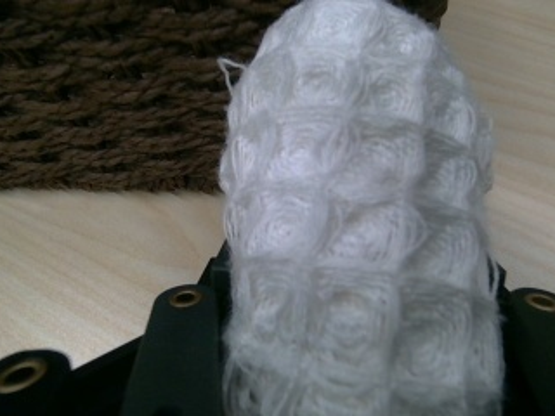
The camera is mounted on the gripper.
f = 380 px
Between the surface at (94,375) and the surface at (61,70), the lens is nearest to the surface at (94,375).
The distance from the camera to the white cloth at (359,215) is 0.062 m.
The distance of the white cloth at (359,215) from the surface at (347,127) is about 0.016 m.
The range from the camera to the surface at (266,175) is 0.069 m.
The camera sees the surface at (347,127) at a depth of 0.065 m.
